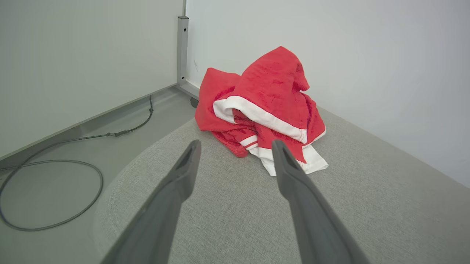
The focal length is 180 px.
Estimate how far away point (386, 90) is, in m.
0.502
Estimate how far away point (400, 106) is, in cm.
49.9
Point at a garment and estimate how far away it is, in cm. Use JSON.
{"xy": [255, 110], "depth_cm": 25.2}
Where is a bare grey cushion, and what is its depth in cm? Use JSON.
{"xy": [400, 204], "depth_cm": 26.1}
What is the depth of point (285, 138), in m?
0.289
